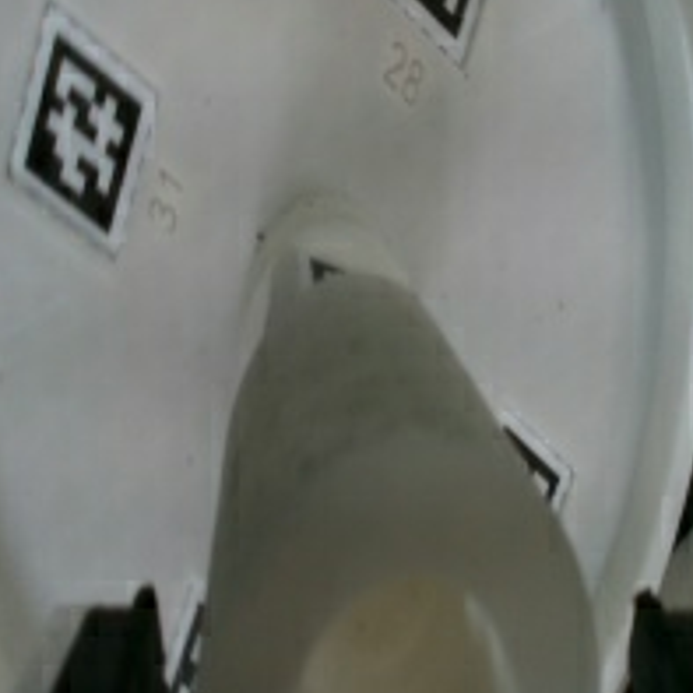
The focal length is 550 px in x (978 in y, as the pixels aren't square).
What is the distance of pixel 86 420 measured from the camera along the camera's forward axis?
0.467 ft

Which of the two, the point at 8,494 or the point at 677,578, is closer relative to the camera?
the point at 8,494

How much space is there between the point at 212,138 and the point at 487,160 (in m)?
0.070

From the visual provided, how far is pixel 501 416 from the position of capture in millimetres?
157

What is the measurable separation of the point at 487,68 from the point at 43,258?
4.40 inches

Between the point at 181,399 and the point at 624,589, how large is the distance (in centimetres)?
12.8

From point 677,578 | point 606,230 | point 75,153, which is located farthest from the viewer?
point 677,578

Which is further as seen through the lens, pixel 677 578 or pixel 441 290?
pixel 677 578

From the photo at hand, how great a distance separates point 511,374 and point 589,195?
0.112 ft

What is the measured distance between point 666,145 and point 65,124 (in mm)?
151

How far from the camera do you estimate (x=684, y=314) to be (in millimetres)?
150

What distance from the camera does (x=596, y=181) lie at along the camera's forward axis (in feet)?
0.491

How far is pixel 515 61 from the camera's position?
0.142 m

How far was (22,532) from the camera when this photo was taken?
14.3 cm

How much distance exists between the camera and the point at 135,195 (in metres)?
0.135

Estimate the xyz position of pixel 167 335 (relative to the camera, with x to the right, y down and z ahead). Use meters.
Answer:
(-0.045, -0.001, 0.142)

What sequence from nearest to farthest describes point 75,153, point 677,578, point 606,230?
point 75,153, point 606,230, point 677,578

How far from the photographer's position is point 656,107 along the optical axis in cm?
14.6

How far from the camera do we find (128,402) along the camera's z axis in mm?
143

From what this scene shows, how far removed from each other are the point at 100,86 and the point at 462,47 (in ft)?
0.286

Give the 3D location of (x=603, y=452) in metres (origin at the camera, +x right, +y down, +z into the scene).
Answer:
(0.075, 0.017, 0.162)

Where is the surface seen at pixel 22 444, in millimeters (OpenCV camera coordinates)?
(-81, 14, 141)

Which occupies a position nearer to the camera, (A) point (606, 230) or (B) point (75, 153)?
(B) point (75, 153)
